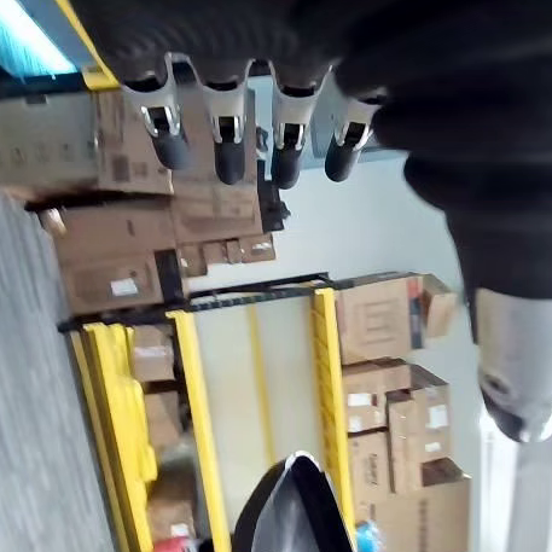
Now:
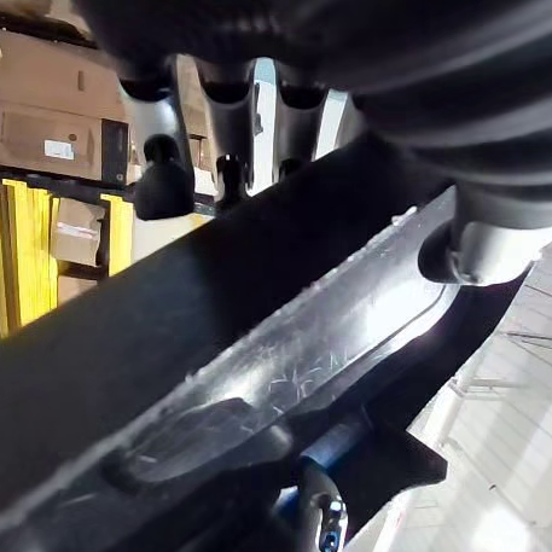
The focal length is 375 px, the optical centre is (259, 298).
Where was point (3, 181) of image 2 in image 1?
[83, 327]
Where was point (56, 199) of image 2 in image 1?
[129, 329]
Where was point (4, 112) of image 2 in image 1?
[75, 272]
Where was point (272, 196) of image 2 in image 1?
moved
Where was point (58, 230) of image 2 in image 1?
[136, 354]
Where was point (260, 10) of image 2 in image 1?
moved
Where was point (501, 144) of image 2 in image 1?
on the gripper
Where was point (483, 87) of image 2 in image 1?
on the gripper
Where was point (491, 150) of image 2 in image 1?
on the gripper
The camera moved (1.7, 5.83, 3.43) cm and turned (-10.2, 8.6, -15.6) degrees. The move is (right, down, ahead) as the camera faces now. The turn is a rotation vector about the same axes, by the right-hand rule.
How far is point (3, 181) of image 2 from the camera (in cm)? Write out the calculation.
In image 1: (83, 327)
Lens distortion: small
Corrected for the turn = (83, 327) rotated by (10.2, -8.6, 15.6) degrees = (14, 199)
Parallax in y = 199 - 181 = 18 px
Pixels from centre = 199 - 298 = -99 px
Depth = (focal length * move down - pixels from centre * move ahead) / parallax = (375 * 5.83 - (-99) * 3.43) / 18 = (2186.25 - (-339.57)) / 18 = 2525.82 / 18 = 140.3 cm
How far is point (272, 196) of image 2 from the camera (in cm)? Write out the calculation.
In image 1: it moved, so can't triangulate
Depth ≈ 12.7 cm
